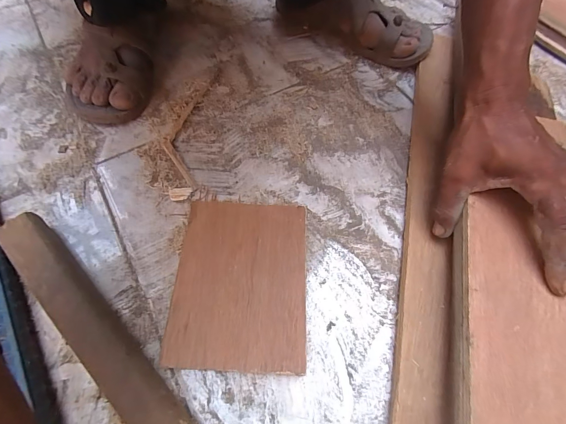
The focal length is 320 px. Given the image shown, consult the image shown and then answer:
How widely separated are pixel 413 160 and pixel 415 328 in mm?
189

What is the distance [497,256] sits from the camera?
254mm

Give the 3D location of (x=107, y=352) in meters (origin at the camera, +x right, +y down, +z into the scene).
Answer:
(-0.138, 0.110, 0.249)

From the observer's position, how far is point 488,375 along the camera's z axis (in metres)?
0.210

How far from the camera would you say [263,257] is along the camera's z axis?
1.001 feet

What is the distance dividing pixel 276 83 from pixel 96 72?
230 mm

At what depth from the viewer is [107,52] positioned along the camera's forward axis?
0.395m

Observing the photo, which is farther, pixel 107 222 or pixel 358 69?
pixel 358 69

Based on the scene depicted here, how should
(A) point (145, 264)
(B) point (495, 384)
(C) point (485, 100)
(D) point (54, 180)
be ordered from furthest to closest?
1. (D) point (54, 180)
2. (A) point (145, 264)
3. (C) point (485, 100)
4. (B) point (495, 384)

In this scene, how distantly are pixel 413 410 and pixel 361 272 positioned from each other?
4.59 inches

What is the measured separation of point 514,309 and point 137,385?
0.286 meters

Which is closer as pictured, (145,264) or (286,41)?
(145,264)

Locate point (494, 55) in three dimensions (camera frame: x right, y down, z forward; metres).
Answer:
(0.175, -0.130, 0.263)

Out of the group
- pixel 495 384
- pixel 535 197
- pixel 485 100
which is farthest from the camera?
pixel 485 100

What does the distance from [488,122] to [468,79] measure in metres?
0.046

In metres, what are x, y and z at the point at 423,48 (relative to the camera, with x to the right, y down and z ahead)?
(0.198, -0.231, 0.446)

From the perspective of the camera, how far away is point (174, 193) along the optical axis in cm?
34.8

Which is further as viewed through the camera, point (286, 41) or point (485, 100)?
point (286, 41)

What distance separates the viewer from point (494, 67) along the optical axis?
10.41 inches

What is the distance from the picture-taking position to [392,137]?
15.63 inches

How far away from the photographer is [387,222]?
1.109ft

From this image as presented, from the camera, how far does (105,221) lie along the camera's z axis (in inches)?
13.07

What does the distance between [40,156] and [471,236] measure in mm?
463
